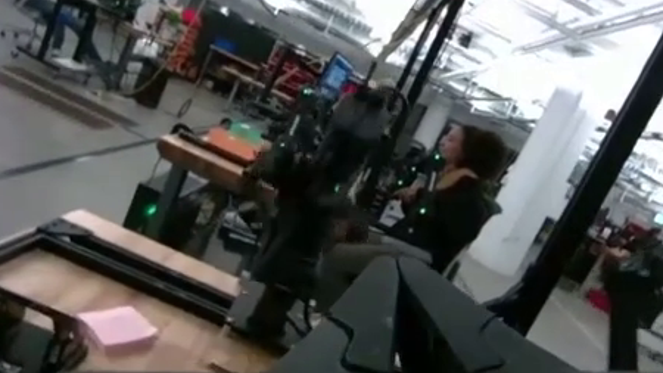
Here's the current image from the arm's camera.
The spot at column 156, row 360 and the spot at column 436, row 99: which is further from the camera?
the spot at column 436, row 99
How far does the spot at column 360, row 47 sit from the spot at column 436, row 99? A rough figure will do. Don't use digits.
one hundred four centimetres
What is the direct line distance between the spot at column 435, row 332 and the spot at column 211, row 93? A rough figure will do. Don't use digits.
five hundred seventy-one centimetres
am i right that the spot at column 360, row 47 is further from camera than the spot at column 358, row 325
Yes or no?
yes
